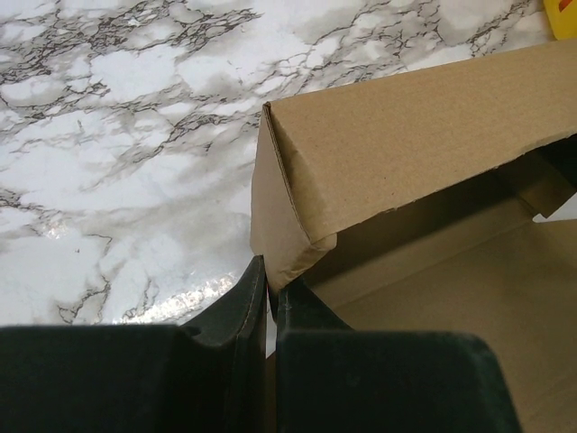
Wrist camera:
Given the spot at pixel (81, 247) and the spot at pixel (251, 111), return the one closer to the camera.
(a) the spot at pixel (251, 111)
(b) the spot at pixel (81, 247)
b
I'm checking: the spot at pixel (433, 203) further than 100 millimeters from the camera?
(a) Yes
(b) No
a
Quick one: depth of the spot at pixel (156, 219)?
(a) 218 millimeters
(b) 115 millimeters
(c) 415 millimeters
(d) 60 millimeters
a
